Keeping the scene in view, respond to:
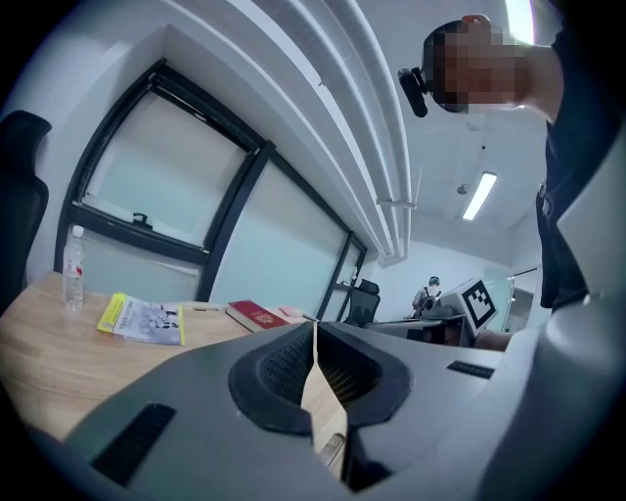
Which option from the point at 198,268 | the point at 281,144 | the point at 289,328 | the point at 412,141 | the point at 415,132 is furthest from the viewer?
the point at 412,141

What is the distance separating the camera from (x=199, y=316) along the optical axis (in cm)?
48.2

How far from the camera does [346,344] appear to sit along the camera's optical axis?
7.5 cm

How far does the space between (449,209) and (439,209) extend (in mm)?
231

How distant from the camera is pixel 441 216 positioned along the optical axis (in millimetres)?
2966

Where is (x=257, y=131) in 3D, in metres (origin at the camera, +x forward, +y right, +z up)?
(0.821, -0.386, 0.821)

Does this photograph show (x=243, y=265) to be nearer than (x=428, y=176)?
Yes

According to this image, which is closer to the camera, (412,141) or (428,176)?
(412,141)

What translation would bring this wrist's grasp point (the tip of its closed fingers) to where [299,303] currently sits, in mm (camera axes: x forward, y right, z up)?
(1658, -181, -611)

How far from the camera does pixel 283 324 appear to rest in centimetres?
65.8

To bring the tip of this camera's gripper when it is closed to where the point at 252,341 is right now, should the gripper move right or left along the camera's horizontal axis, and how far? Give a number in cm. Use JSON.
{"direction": "left", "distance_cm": 4.4}

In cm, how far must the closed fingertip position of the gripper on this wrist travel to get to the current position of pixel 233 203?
95.5

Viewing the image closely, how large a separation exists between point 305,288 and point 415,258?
2.992 metres

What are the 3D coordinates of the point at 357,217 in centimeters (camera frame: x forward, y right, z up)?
(172.8, 53.0, 39.8)

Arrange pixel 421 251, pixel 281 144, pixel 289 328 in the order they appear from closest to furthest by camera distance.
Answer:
pixel 289 328, pixel 281 144, pixel 421 251

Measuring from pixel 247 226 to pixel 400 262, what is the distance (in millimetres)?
3590

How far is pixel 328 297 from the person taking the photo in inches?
85.77

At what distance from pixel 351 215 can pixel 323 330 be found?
1763 millimetres

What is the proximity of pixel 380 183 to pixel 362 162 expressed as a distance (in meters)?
0.275

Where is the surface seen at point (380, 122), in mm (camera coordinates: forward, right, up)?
(736, 431, 833)

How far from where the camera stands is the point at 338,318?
114.12 inches

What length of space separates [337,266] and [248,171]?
175.5 centimetres

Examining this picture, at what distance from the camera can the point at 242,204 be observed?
2.897 feet

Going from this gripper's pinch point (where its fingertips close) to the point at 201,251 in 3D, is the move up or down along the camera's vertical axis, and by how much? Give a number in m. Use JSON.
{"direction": "up", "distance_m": 0.044}

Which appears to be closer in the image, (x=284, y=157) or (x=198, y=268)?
(x=198, y=268)

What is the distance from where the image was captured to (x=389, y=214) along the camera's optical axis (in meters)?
1.753

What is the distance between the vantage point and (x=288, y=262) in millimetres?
1464
